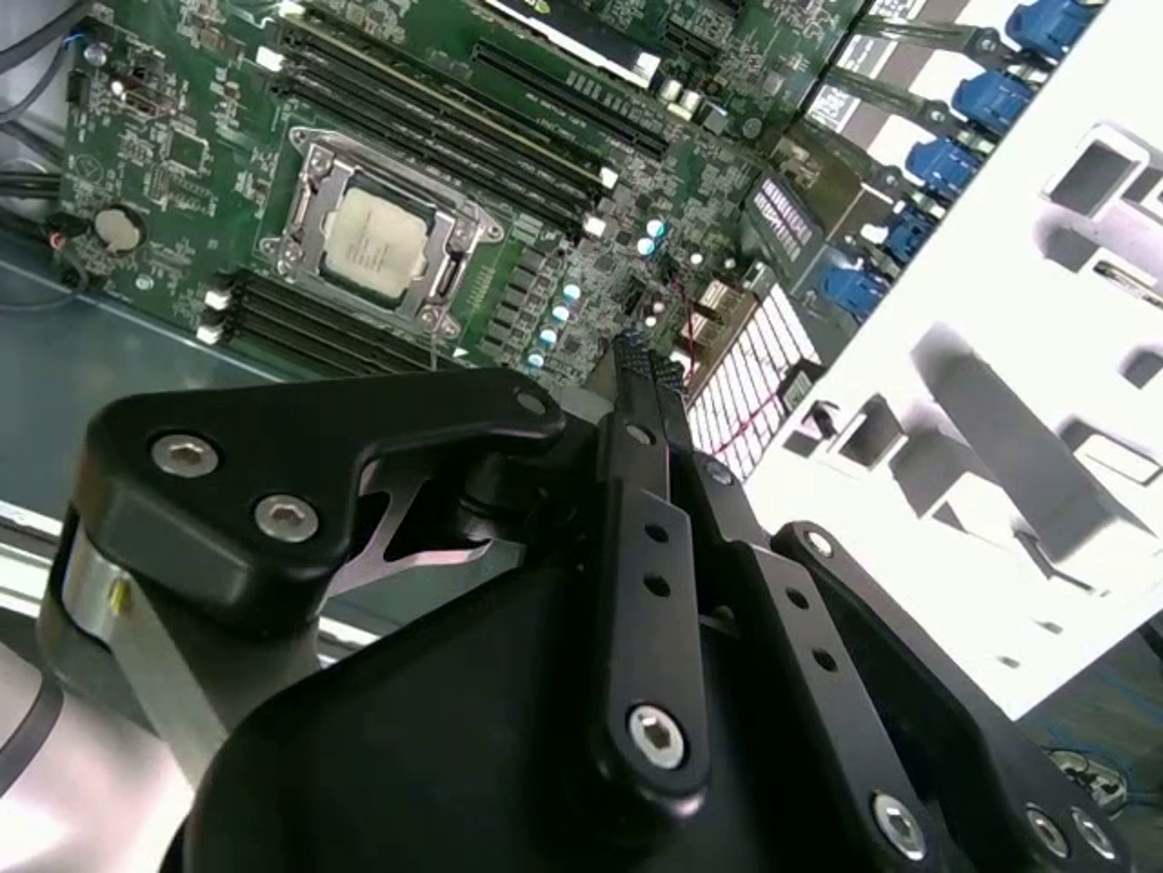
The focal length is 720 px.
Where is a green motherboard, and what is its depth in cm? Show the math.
Pixel: (329, 186)
Edges: (64, 192), (747, 192)
Size in pixels = 747 − 64 = 683 px
Physical size ≈ 31.7 cm
Depth = focal length × physical size / size in pixels = 720 × 31.7 / 683 = 33.4 cm
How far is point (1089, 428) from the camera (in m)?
0.395
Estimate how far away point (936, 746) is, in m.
0.088
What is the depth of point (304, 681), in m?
0.064
